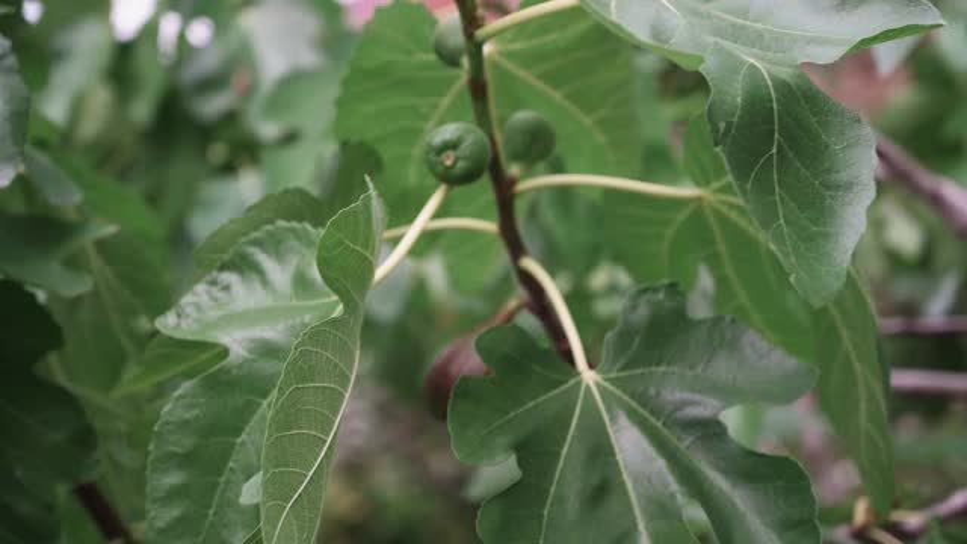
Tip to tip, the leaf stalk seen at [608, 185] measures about 2.8 in.
